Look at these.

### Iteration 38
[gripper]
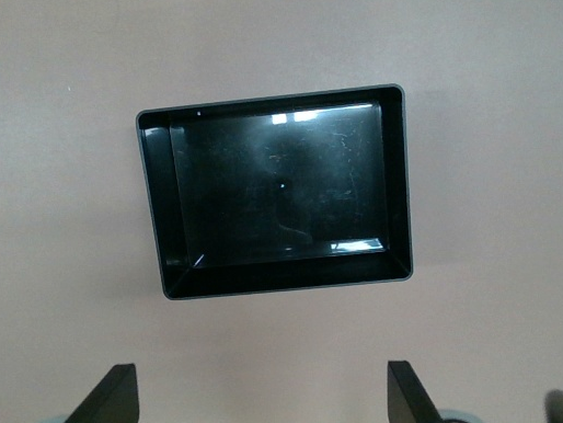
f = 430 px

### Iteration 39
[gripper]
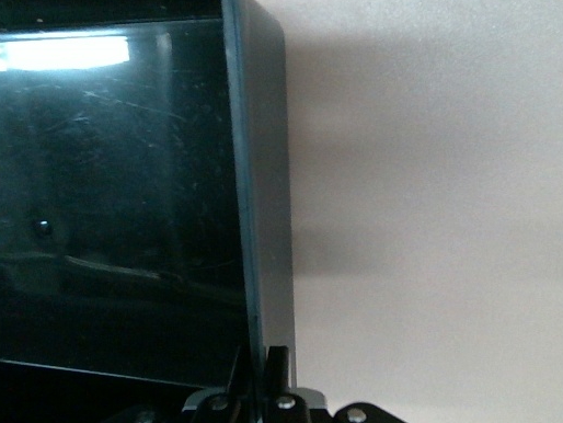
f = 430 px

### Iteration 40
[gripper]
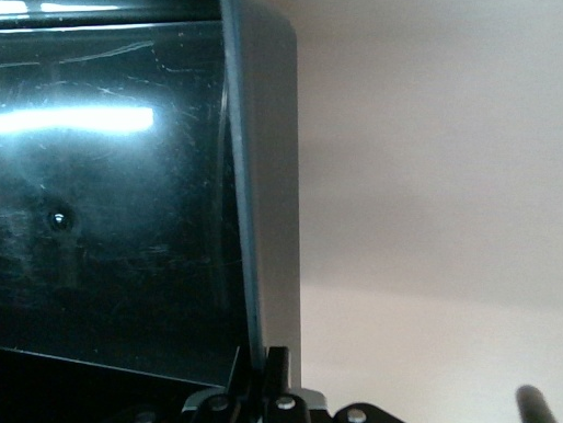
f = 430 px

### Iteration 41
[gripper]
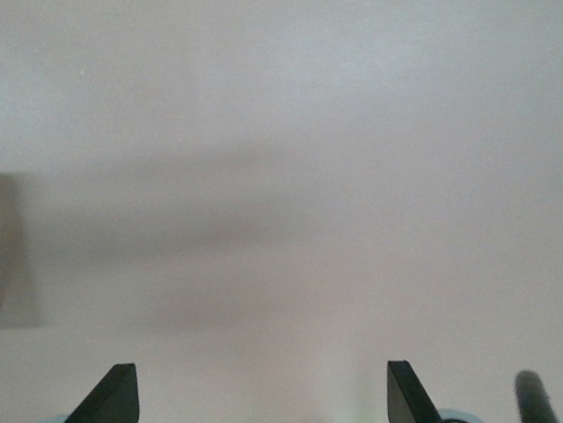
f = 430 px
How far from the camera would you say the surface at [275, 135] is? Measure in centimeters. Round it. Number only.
61
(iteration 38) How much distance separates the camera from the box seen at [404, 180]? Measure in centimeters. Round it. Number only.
53
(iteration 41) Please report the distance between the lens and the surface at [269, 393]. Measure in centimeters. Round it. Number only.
72
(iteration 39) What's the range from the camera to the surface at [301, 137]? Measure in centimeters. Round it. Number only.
22
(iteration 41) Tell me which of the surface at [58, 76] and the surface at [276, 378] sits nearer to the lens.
surface at [58, 76]
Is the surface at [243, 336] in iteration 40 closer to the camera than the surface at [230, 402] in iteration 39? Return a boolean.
false
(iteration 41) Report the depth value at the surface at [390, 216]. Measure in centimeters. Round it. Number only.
64
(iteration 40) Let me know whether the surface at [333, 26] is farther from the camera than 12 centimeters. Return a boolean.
true
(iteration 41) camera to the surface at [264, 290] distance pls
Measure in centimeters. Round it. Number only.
67
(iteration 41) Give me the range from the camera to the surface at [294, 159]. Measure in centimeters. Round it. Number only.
62
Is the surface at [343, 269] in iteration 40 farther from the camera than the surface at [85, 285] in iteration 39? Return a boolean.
true
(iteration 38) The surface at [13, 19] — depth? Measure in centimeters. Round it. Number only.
59
